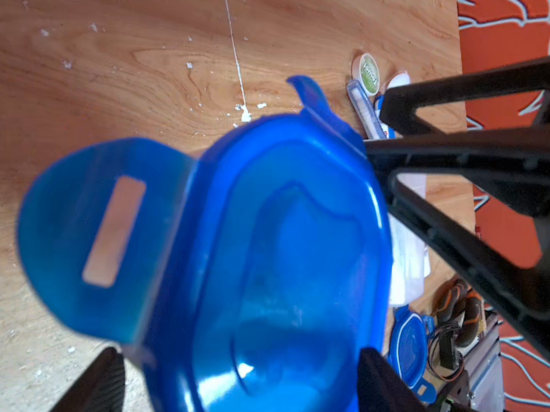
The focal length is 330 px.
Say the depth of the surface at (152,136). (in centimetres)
around 20.3 centimetres
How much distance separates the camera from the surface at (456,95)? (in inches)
around 6.1 inches
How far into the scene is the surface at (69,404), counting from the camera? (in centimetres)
around 6.5 centimetres
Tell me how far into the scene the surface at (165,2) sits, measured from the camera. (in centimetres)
around 20.8 centimetres
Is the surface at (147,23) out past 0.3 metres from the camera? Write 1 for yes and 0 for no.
0
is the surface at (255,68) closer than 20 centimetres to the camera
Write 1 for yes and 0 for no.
0
